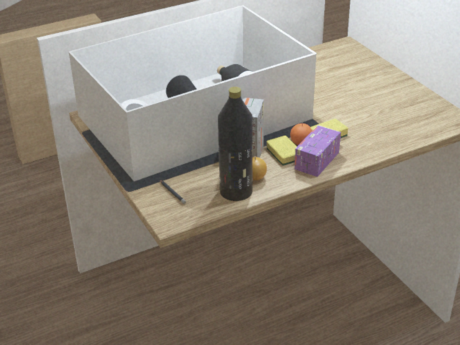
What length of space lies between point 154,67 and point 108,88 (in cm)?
16.2

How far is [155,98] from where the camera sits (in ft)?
8.090

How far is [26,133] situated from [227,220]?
1849 mm

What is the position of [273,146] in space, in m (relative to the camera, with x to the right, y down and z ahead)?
(0.123, -0.074, 2.193)

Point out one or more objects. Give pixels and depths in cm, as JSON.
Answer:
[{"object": "bottle", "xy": [235, 148], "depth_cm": 193.7}, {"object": "sponge", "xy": [282, 149], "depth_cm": 217.7}]

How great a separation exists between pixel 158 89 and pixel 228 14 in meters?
0.332

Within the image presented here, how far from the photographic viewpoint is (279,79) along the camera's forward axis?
7.236ft

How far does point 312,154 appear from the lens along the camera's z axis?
2084 mm

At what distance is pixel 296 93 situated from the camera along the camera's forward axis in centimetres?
226.9

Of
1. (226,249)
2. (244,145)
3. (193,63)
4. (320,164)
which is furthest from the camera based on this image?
(226,249)

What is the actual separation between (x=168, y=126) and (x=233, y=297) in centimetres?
104.6

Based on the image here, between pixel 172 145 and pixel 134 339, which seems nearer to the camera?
pixel 172 145

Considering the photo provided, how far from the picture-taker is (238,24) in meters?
2.532

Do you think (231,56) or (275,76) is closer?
(275,76)

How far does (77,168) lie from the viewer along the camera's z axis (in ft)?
9.102

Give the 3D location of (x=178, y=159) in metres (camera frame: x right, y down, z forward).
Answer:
(-0.143, -0.035, 2.158)

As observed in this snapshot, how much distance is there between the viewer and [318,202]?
338.0 centimetres

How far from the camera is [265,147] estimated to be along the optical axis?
88.02 inches
